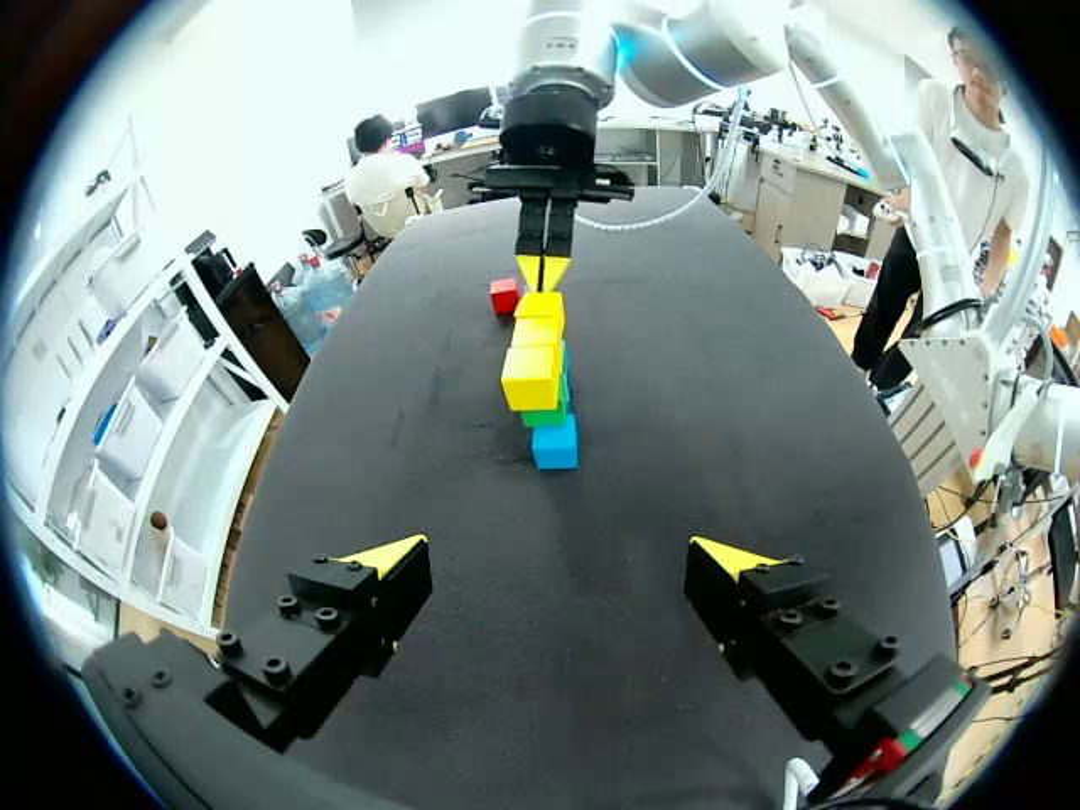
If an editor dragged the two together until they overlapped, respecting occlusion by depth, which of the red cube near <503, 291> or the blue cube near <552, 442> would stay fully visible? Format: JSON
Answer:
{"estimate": "the blue cube"}
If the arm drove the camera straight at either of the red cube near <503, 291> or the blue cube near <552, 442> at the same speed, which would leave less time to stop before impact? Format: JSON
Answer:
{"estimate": "the blue cube"}
